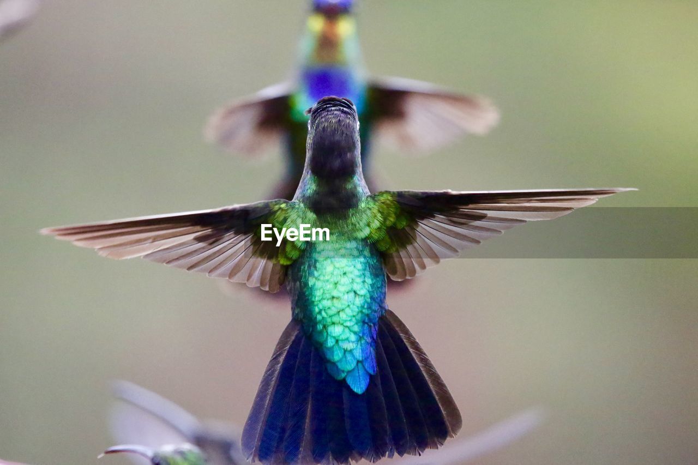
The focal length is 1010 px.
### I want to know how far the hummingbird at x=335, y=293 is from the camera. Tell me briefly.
Roughly 10.1 inches from the viewpoint.

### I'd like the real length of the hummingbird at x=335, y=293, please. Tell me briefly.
It comes to about 5.5 inches.

